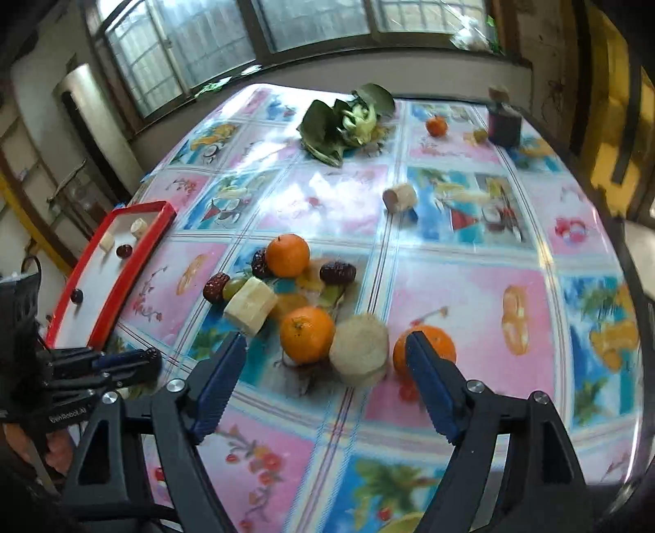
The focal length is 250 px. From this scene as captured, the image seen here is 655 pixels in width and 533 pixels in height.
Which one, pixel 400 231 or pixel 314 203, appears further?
pixel 314 203

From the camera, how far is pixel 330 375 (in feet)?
0.494

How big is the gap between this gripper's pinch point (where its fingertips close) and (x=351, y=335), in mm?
15

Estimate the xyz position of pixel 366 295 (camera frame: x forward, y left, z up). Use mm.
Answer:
(181, -30, -18)

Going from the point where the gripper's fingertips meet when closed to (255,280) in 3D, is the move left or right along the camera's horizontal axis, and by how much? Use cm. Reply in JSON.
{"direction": "left", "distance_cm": 5.1}

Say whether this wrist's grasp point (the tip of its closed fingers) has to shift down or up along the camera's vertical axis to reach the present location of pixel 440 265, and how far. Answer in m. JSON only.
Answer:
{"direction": "up", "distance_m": 0.041}

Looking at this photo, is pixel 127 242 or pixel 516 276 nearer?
pixel 516 276

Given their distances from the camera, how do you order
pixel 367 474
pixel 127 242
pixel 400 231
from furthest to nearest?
pixel 127 242 > pixel 400 231 > pixel 367 474

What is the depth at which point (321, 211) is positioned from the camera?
0.251 metres

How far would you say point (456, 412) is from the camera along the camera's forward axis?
0.207 ft

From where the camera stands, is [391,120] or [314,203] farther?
[391,120]

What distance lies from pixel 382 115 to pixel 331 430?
0.457m

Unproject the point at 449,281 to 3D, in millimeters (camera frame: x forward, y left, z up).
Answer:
(170, -92, -8)

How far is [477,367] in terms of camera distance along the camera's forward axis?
0.418 feet

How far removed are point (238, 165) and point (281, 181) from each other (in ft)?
0.427

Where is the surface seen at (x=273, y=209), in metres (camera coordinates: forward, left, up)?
(0.273, 0.058, 0.068)

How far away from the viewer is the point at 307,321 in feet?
0.479

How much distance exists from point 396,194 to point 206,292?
0.610 feet

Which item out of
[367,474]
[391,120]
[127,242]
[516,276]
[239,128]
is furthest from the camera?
[239,128]

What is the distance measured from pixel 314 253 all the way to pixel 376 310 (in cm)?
7.8

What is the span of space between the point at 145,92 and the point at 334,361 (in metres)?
2.367

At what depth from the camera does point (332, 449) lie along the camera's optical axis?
121 millimetres

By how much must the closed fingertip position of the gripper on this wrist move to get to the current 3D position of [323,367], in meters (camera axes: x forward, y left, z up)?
(0.026, 0.002, -0.027)

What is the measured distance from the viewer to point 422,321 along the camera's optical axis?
0.516 ft

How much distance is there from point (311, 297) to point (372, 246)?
0.066 metres

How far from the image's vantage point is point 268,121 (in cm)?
43.1

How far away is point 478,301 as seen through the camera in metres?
0.153
